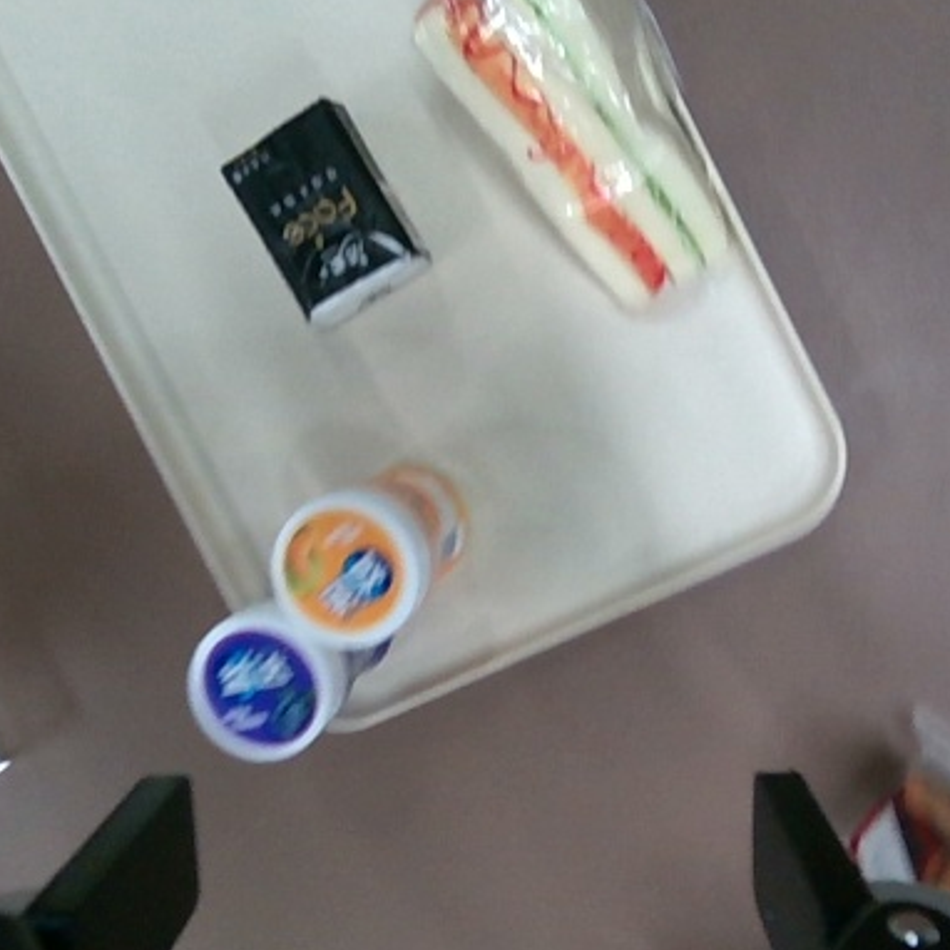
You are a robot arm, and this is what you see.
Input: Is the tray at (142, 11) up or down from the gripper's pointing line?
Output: Up.
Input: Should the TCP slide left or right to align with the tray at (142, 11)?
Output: Left.
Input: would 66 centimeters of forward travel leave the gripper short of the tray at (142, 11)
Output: No.
